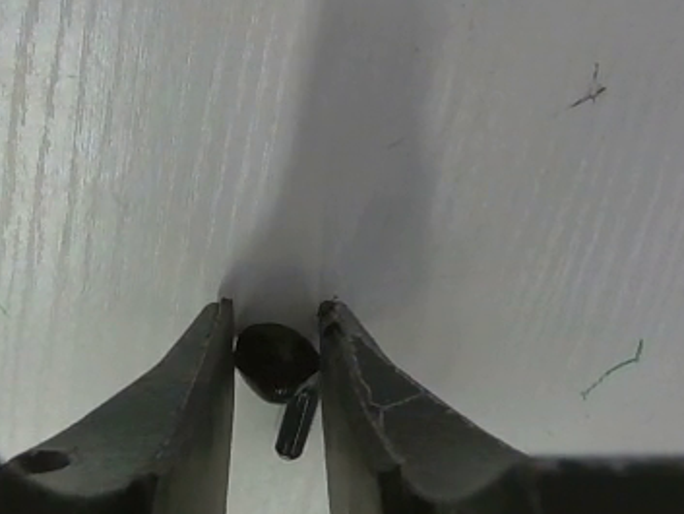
If I'm looking through this camera, how far away is the surface at 630,257? Round it. From the lens, the surface at 630,257 is about 15 cm away.
What depth would a depth sensor at the camera report for the surface at 390,35? Round it. As far as I can tell, the surface at 390,35 is 13 cm from the camera.
Is the surface at 683,66 nearer than 6 cm to the camera or not? Answer yes or no. no
